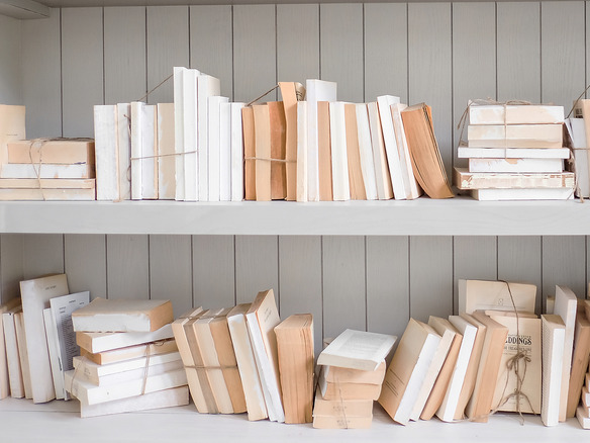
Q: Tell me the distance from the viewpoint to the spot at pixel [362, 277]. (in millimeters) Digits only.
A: 1880
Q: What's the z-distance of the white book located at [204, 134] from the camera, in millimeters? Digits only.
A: 1624
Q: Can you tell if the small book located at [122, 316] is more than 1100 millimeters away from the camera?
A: yes
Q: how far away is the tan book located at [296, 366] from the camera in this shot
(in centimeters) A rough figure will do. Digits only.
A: 164
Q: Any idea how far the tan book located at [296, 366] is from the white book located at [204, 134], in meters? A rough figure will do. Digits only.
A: 0.45
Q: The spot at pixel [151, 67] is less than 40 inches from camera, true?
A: no
